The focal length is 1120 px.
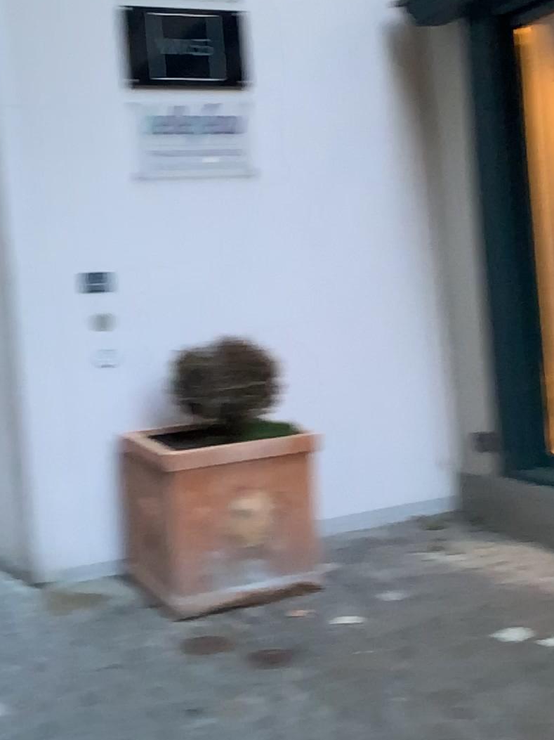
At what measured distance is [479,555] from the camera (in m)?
4.21

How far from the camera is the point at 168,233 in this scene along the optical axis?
4.40 metres

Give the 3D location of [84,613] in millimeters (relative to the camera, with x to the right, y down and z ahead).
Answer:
(-653, 825, 3925)

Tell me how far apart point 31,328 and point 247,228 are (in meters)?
0.94

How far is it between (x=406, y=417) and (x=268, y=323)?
0.72 m

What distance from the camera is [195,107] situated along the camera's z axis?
447 centimetres

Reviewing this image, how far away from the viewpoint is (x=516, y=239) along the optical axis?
14.8 feet

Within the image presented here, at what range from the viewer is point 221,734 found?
9.54 feet

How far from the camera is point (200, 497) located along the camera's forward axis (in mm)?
3899

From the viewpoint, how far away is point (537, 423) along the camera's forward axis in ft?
15.0

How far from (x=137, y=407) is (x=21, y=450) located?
47cm

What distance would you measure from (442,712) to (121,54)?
2.71 m

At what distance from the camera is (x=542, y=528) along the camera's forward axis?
4220 mm

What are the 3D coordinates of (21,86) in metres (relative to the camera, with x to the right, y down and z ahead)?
(-0.96, -1.06, 4.20)

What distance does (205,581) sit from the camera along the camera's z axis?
12.9ft

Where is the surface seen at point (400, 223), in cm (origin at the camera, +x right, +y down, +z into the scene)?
(52, -62, 469)
